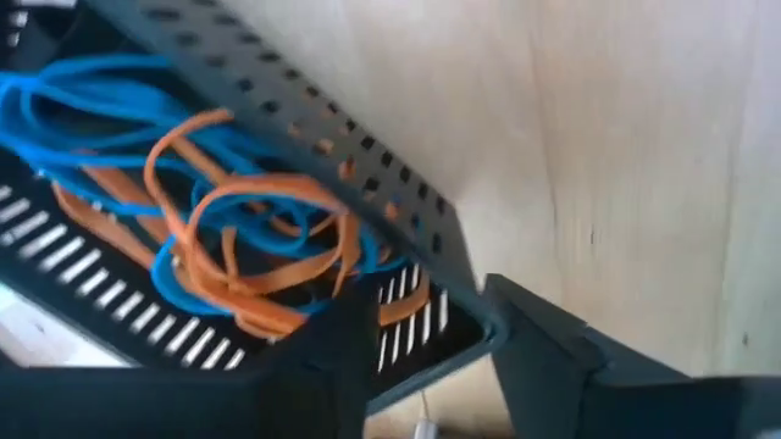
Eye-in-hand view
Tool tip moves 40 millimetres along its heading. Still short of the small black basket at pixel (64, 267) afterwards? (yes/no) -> No
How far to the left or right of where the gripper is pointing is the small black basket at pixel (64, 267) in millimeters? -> Left by 122 millimetres
